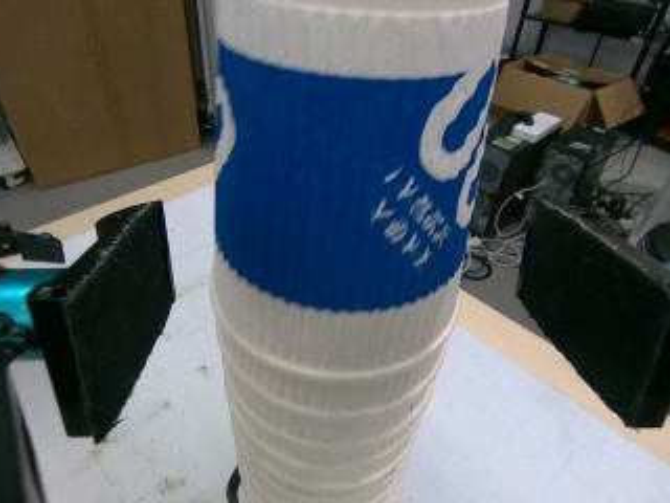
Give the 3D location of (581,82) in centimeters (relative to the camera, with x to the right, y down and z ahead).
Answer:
(124.8, -85.8, 237.3)

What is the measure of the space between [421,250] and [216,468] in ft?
1.133

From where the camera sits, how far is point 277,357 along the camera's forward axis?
12.4cm

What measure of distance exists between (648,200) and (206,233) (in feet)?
6.115

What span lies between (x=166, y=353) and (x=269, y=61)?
43.2 centimetres

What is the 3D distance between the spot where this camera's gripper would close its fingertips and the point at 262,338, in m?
0.029

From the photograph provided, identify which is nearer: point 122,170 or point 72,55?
point 72,55

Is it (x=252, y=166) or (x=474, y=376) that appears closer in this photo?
(x=252, y=166)

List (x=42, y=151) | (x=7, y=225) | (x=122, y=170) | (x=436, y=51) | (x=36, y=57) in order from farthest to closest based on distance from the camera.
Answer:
(x=122, y=170) > (x=42, y=151) > (x=36, y=57) > (x=7, y=225) > (x=436, y=51)

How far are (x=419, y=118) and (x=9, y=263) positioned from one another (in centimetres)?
43.1

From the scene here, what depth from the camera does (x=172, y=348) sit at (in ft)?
1.532

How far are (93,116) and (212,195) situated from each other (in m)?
1.440

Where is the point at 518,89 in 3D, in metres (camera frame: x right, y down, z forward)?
(0.932, -0.829, 2.366)

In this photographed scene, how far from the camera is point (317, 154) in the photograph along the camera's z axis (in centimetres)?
9.2

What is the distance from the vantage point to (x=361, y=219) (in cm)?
9.9

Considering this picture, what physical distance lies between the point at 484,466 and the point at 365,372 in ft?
1.099

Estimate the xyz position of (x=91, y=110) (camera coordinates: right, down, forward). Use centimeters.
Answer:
(-99.3, -57.6, 178.5)

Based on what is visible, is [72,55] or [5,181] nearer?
[72,55]

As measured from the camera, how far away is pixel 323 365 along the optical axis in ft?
0.395

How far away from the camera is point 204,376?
0.444 m

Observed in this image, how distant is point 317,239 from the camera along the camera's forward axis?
0.101 metres

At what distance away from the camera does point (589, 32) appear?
95.09 inches

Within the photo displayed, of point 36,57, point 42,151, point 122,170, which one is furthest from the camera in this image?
point 122,170

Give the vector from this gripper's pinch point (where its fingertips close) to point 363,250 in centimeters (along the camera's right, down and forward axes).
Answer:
(0.4, -0.9, -1.0)

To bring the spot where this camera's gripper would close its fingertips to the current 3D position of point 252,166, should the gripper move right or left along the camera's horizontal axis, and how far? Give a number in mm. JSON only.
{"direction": "left", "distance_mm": 21}

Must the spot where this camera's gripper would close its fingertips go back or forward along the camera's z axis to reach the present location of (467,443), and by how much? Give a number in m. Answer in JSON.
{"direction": "forward", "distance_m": 0.297}

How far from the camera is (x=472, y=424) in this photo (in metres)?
0.424
